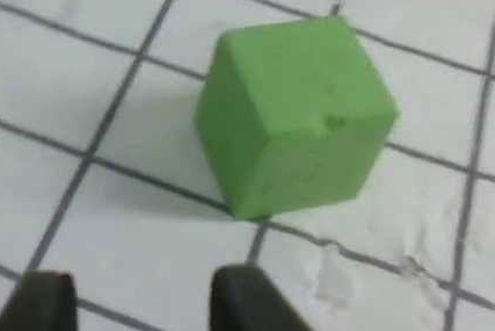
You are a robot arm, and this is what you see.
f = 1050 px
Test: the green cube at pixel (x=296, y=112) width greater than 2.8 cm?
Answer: Yes.
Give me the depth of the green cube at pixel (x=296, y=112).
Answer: About 24.4 cm.
